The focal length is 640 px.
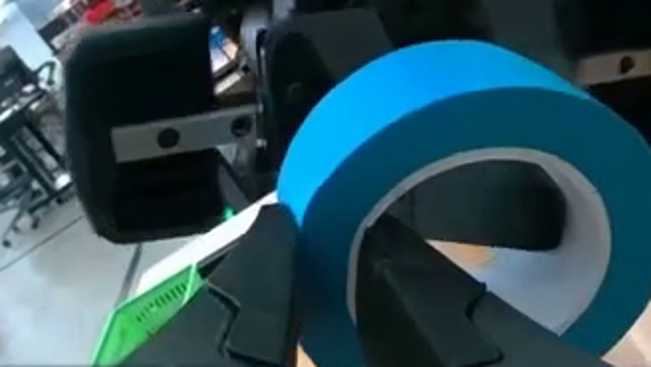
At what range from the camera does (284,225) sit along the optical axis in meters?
0.10

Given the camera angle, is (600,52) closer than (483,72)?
No

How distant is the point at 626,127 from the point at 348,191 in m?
0.04

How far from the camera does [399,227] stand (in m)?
0.10

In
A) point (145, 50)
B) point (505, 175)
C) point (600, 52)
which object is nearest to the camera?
point (505, 175)

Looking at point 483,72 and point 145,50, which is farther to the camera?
point 145,50

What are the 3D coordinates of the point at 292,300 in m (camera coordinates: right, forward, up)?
(-0.004, 0.078, -0.014)

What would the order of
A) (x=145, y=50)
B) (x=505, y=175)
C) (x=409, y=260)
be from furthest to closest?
(x=145, y=50), (x=505, y=175), (x=409, y=260)

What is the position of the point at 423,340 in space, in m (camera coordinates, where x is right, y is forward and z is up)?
(0.010, 0.071, -0.017)

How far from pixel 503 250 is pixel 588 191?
3.6cm

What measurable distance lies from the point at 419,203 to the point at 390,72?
0.173 feet

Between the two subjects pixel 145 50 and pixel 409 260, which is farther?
pixel 145 50

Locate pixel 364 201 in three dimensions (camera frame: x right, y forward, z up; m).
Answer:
(0.006, 0.097, -0.002)

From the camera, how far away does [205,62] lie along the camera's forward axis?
16.7cm

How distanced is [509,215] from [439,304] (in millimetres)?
62

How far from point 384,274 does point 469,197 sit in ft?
0.20

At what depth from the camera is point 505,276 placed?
0.432ft

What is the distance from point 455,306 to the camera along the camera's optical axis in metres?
0.07

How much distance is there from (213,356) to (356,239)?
41 millimetres

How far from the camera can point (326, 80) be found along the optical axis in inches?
6.37

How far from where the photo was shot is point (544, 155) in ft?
0.32

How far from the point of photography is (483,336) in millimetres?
67

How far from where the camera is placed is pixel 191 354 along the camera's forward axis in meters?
0.06
